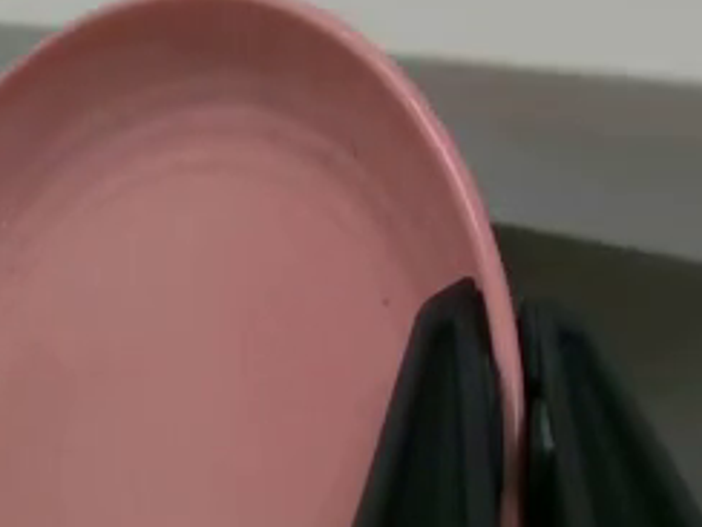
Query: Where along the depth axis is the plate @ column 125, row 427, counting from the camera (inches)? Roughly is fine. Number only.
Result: 7
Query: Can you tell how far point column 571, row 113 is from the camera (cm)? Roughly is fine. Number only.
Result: 23
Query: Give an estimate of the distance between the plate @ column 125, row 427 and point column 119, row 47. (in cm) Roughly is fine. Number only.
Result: 7
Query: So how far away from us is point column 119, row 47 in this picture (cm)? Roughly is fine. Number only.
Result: 17
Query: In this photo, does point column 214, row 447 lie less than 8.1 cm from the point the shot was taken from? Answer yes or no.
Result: no
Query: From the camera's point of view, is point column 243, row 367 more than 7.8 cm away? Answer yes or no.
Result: yes
